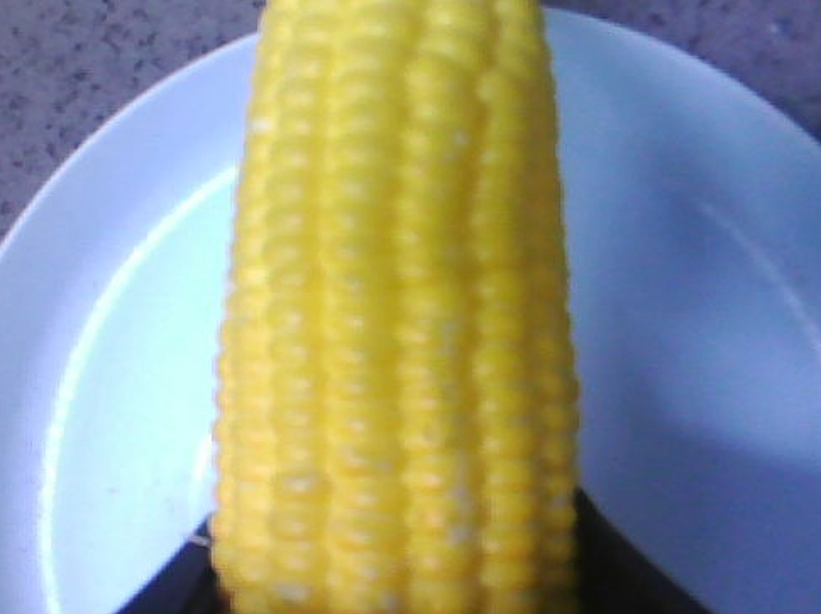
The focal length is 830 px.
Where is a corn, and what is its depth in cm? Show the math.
Position in the image: (400, 344)
Opposite edges: (219, 361), (573, 359)
Span in pixels = √((573 − 219)² + (361 − 359)²) = 354 px
Physical span ≈ 4.2 cm
Depth = focal length × physical span ÷ span in pixels = 830 × 4.2 ÷ 354 = 9.8 cm
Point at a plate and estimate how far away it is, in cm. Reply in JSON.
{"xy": [747, 379], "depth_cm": 14.3}
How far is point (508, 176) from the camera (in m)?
0.098
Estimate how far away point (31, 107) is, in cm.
18.8
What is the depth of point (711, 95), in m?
0.130
